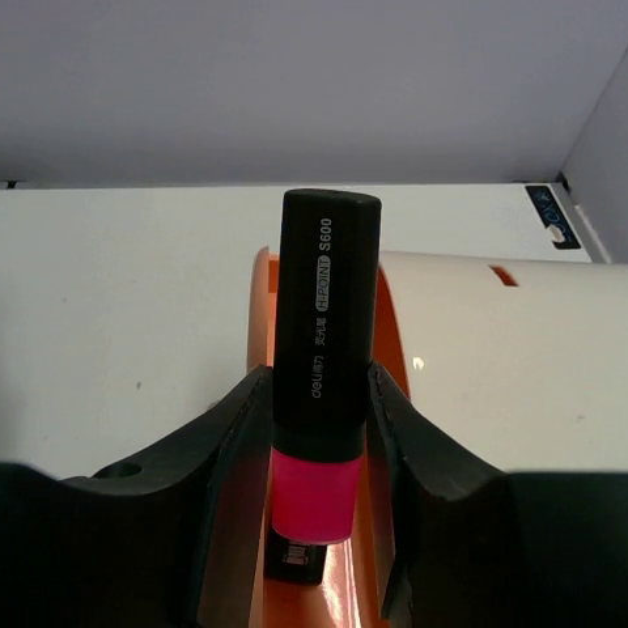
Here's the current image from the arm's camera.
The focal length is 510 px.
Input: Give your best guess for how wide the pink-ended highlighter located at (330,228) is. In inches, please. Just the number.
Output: 1.0
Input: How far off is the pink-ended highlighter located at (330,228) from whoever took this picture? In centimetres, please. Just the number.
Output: 12.9
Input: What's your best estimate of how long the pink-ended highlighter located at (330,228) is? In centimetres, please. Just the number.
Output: 9.8
